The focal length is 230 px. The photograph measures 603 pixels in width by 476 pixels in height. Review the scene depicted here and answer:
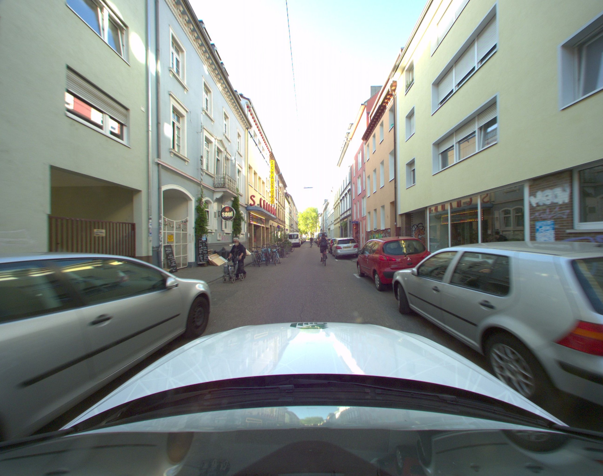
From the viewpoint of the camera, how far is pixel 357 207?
27.0 metres

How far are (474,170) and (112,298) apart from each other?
987cm

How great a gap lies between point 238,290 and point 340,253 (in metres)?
10.5

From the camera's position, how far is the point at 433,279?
3390 mm

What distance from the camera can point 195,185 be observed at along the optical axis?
12195 millimetres

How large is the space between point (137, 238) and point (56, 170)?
3025 millimetres

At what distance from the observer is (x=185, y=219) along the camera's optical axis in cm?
1162

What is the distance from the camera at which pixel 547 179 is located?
5505 mm

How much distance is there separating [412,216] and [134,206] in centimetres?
1383

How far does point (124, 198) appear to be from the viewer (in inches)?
334

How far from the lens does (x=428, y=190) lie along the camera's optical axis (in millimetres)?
10629

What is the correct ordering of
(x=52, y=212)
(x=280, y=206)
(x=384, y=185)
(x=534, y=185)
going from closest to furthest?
(x=52, y=212)
(x=534, y=185)
(x=384, y=185)
(x=280, y=206)

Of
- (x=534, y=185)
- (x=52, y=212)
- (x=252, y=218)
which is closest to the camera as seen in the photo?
(x=52, y=212)

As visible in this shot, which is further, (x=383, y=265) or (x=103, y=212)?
(x=103, y=212)

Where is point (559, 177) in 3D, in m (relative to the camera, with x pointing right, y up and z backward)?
(5.90, 1.37, -5.25)

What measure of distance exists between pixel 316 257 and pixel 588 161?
14374 millimetres

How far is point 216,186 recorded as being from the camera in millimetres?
14149

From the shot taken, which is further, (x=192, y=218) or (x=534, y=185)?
(x=192, y=218)

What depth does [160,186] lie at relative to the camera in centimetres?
905

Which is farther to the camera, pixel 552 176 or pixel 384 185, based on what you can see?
pixel 384 185

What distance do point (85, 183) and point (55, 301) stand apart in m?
8.65

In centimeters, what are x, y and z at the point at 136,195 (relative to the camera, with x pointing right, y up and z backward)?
(-613, 148, -818)

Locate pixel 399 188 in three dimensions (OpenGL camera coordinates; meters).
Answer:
(5.86, 2.99, -14.09)
